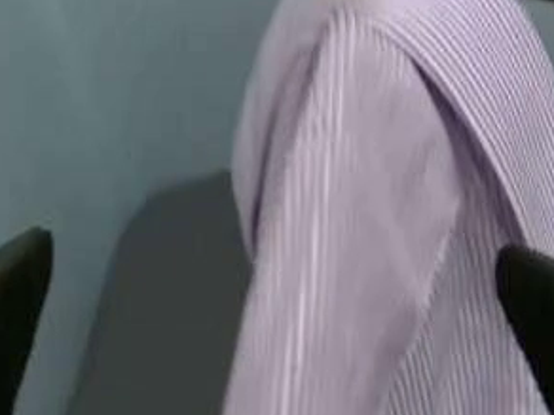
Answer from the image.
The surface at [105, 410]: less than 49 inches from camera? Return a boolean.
True
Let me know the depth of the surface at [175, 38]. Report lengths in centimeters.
Approximately 69.9 centimeters.
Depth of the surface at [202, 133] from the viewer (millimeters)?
Roughly 774 millimeters from the viewpoint.
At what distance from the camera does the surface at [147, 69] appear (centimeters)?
It's roughly 72.3 centimeters from the lens.
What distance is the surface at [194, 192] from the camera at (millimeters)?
Somewhere near 814 millimeters.
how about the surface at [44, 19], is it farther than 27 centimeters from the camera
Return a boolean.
True
